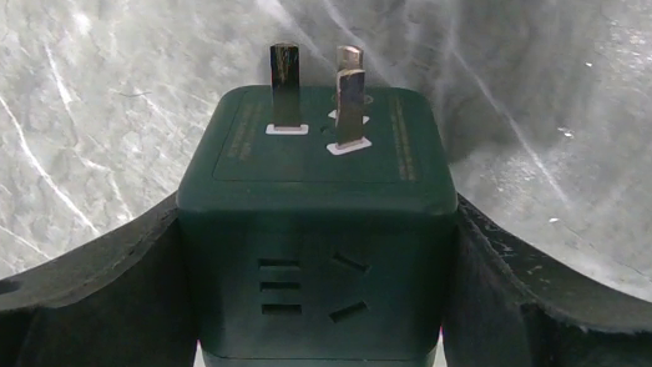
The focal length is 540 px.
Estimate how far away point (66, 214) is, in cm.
21.9
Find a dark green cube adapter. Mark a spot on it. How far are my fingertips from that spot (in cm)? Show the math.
Where the fingertips would meet: at (326, 191), depth ≈ 14.9 cm
Dark green cube adapter: at (318, 194), depth ≈ 10.7 cm
Forward = object depth − fingertip depth = 10.7 − 14.9 = -4.2 cm
Right of the fingertips ≈ 0.0 cm
Down from the fingertips ≈ -0.4 cm
Distance = √(forward² + right² + down²) = √((-4.2)² + 0.0² + (-0.4)²) = 4.2 cm
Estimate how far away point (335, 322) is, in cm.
11.7
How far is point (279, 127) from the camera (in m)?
0.13
